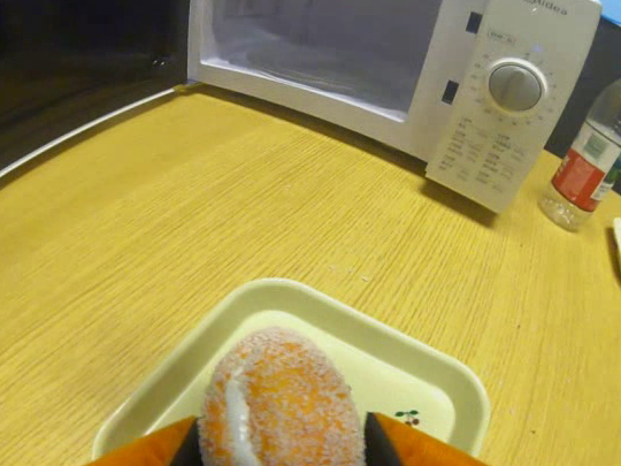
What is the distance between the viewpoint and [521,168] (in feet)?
0.87

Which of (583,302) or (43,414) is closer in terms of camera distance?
(43,414)

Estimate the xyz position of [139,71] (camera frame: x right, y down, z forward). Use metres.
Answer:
(-0.178, -0.204, 0.334)

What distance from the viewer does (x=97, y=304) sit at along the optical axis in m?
0.18

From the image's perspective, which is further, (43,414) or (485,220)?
(485,220)

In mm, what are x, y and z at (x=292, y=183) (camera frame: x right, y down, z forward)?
(-14, -46, 297)

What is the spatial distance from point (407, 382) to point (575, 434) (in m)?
0.14

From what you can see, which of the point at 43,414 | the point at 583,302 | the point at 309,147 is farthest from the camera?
the point at 309,147

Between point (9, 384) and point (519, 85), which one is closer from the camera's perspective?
point (9, 384)

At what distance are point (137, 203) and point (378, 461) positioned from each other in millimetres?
238

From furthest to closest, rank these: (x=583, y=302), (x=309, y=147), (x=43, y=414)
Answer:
(x=309, y=147), (x=583, y=302), (x=43, y=414)

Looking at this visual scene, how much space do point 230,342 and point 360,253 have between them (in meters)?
0.11

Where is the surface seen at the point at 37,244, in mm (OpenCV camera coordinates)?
(-184, 3, 200)

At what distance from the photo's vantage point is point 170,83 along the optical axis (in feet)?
1.25

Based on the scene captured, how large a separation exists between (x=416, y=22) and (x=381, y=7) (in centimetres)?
3.9

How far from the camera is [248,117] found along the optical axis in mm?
376

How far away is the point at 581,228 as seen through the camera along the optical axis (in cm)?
35.7

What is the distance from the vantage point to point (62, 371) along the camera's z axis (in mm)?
143

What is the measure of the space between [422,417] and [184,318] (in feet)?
0.46

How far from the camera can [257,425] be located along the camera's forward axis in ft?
0.33

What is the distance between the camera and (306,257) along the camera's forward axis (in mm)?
236

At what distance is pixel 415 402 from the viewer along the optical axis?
6.58 inches

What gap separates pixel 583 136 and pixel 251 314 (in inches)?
14.53
